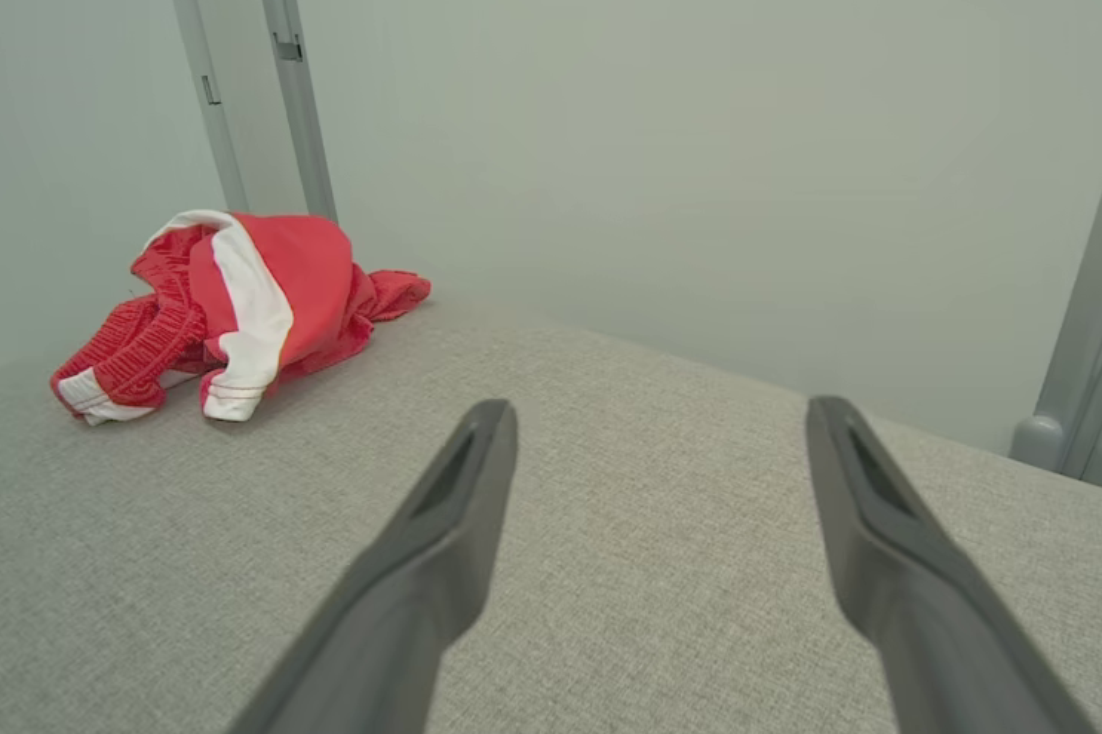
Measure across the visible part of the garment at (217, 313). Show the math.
Physical size ~ 17.9 cm
Edges: (66, 404), (345, 237)
Size in the image = sqrt((345 - 66)**2 + (404 - 237)**2) = 325 px
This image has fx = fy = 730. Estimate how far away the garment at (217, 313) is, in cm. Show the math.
Distance = focal length * physical size / size in the image = 730 * 17.9 / 325 = 40.2 cm
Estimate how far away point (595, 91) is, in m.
0.74
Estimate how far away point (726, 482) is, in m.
0.34
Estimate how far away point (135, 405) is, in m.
0.38
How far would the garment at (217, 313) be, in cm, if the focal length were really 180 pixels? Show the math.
Distance = focal length * physical size / size in the image = 180 * 17.9 / 325 = 9.9 cm
